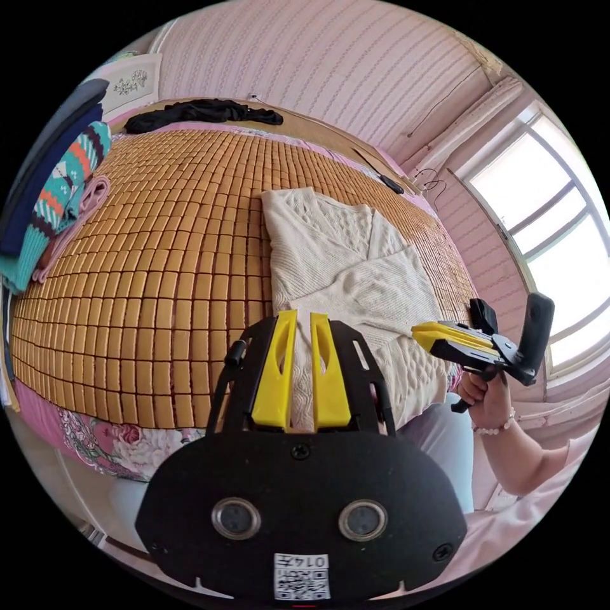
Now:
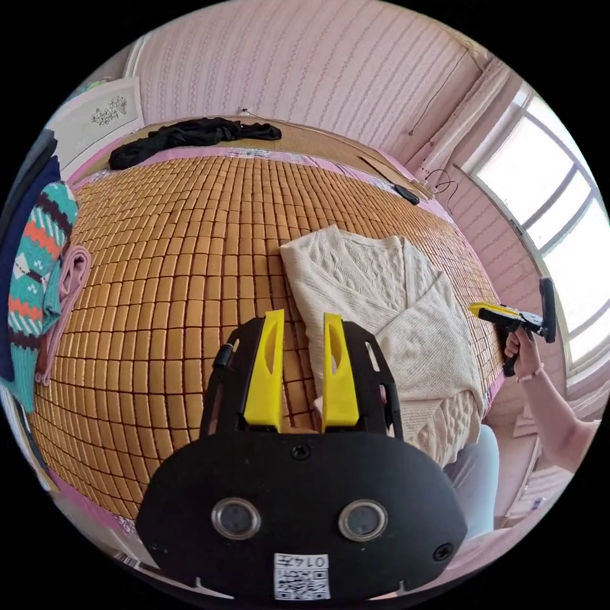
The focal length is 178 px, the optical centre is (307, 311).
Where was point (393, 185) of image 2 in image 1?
[379, 175]
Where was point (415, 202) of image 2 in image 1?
[398, 191]
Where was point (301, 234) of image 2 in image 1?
[281, 188]
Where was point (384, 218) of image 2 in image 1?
[360, 194]
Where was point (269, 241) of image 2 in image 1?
[254, 190]
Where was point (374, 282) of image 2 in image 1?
[339, 231]
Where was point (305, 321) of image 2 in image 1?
[271, 235]
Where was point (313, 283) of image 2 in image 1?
[283, 215]
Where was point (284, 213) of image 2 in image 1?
[270, 175]
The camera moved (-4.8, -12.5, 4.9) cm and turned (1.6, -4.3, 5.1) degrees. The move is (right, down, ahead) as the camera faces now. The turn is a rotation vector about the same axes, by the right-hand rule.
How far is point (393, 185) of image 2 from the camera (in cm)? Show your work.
Same point in image 1: (379, 175)
Lens distortion: too large to triangulate
Depth ≈ 71.8 cm
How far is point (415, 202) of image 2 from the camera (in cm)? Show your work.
Same point in image 1: (398, 191)
Lens distortion: too large to triangulate
Depth ≈ 69.2 cm
